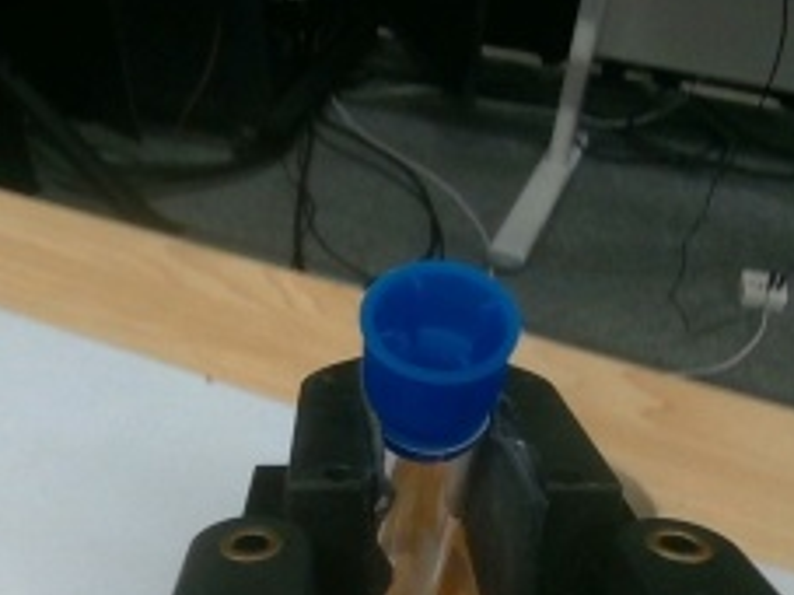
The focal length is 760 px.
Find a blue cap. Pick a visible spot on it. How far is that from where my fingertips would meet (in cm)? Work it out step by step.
Where the fingertips would meet: at (404, 431), depth ≈ 11.2 cm
Blue cap: at (442, 320), depth ≈ 7.1 cm
Ahead = object depth − fingertip depth = 7.1 − 11.2 = -4.1 cm
Right of the fingertips ≈ 0.0 cm
Down from the fingertips ≈ -1.3 cm
Straight-line distance = √(ahead² + right² + down²) = √((-4.1)² + 0.0² + (-1.3)²) = 4.3 cm
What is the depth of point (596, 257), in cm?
140.3
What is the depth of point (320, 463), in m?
0.074
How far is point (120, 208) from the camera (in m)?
1.454
